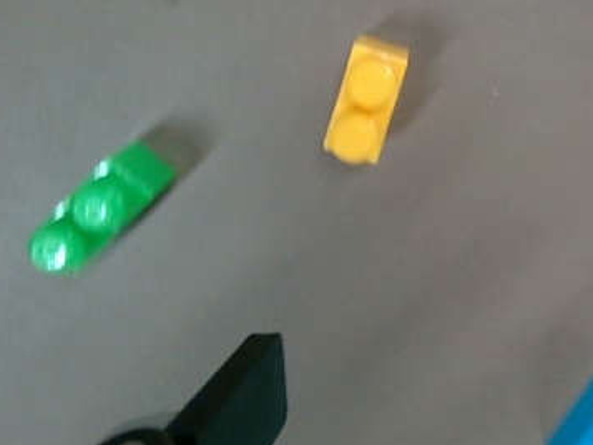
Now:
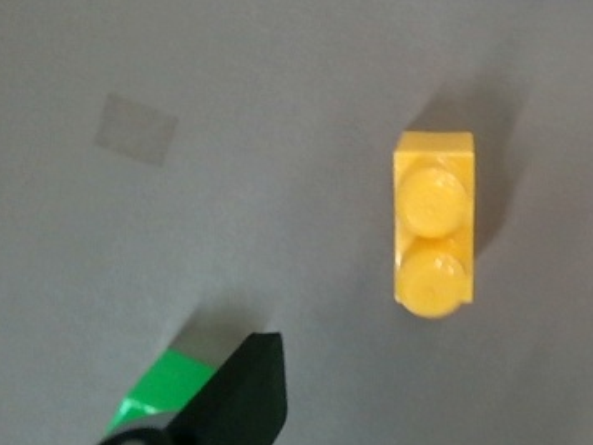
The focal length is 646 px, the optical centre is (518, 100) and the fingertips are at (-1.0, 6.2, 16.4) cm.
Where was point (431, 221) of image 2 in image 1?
[367, 96]
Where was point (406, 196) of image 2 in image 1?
[354, 75]
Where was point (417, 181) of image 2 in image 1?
[365, 67]
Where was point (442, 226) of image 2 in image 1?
[373, 102]
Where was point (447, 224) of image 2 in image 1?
[376, 102]
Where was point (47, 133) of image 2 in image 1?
out of view
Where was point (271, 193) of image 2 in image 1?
[252, 48]
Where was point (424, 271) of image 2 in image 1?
[351, 129]
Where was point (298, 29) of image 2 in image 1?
out of view
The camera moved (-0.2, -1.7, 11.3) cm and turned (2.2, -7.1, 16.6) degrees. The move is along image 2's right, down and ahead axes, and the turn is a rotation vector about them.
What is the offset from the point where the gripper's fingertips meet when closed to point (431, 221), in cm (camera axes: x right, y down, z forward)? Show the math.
Match in image 1: (367, 96)
Lens distortion: small
Without the rotation = (367, 96) rotated by (-2.2, 7.1, -16.6) degrees = (457, 151)
Disparity in y = 151 - 221 = -70 px
Pixels from centre = 151 - 100 = 51 px
Depth = (focal length × move down - pixels from centre × move ahead) / disparity = (646 × (-1.7) - 51 × 11.3) / (-70) = (-1098.2 - 576.3) / (-70) = -1674.5 / (-70) = 23.9 cm
Right of the camera = (x - centre x) × depth / focal length = (431 - 518) × 23.9 / 646 = -3.2 cm
Down from the camera = (y - centre y) × depth / focal length = (221 - 100) × 23.9 / 646 = 4.5 cm
From the fingertips = (right, down, depth) - fingertips = (-3.2, 4.5, 23.9) - (-1.0, 6.2, 16.4) = (-2.2, -1.7, 7.5) cm
Is that point where the fingertips would close? no
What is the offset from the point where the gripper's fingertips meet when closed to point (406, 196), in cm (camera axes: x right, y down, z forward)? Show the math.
Match in image 1: (354, 75)
Lens distortion: small
Without the rotation = (354, 75) rotated by (-2.2, 7.1, -16.6) degrees = (439, 135)
Disparity in y = 135 - 196 = -61 px
Pixels from centre = 135 - 100 = 35 px
Depth = (focal length × move down - pixels from centre × move ahead) / disparity = (646 × (-1.7) - 35 × 11.3) / (-61) = (-1098.2 - 395.5) / (-61) = -1493.7 / (-61) = 24.5 cm
Right of the camera = (x - centre x) × depth / focal length = (406 - 518) × 24.5 / 646 = -4.2 cm
Down from the camera = (y - centre y) × depth / focal length = (196 - 100) × 24.5 / 646 = 3.6 cm
From the fingertips = (right, down, depth) - fingertips = (-4.2, 3.6, 24.5) - (-1.0, 6.2, 16.4) = (-3.2, -2.6, 8.1) cm
Is that point where the fingertips would close? no
